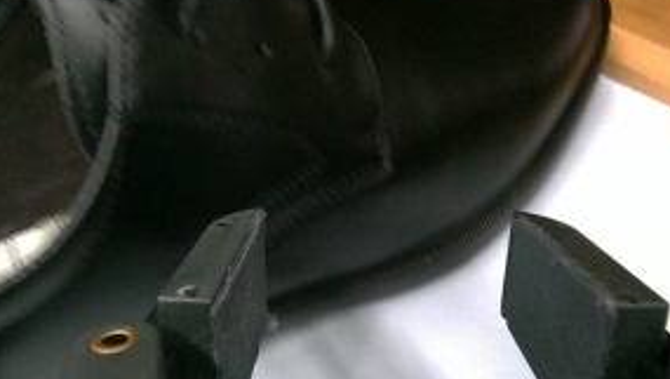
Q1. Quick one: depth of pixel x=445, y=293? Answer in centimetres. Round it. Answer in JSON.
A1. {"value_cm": 17}

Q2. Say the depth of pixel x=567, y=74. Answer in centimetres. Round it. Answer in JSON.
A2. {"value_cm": 18}

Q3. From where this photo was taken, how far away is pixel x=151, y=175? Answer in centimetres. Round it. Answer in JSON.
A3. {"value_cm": 12}

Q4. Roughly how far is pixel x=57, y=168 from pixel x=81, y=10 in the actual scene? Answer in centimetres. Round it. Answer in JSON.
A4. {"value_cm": 6}

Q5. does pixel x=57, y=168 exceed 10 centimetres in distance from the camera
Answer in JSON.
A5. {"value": true}

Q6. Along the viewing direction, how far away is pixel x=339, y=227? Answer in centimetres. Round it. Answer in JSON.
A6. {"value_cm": 14}

